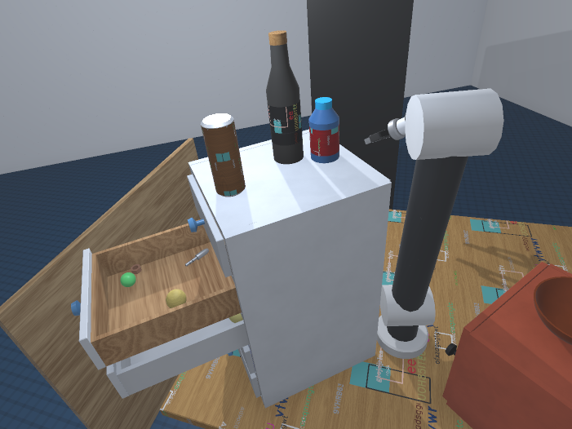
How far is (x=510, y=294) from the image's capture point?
2.411 feet

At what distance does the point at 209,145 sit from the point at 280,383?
1.800 ft

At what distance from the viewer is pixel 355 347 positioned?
862mm

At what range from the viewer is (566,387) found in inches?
23.08

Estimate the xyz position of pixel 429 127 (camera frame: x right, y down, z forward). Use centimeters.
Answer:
(19.6, -11.9, 50.1)

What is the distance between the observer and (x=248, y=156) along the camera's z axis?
0.747 m

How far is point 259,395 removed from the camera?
0.843 m

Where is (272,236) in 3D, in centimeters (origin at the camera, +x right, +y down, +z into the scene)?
(-2.1, 3.4, 57.5)

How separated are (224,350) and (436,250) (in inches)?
17.55

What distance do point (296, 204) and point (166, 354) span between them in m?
0.357

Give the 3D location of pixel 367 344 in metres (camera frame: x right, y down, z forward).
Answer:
(0.192, 0.308, 0.880)

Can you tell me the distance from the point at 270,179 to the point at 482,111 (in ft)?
1.140

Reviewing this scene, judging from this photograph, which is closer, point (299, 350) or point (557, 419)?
point (557, 419)

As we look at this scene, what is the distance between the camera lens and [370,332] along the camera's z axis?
2.804 feet

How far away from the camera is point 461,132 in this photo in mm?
502

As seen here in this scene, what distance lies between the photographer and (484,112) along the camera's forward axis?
1.628 ft

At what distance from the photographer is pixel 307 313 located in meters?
0.718

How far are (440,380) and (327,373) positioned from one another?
257mm

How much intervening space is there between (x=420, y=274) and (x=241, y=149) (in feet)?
1.462
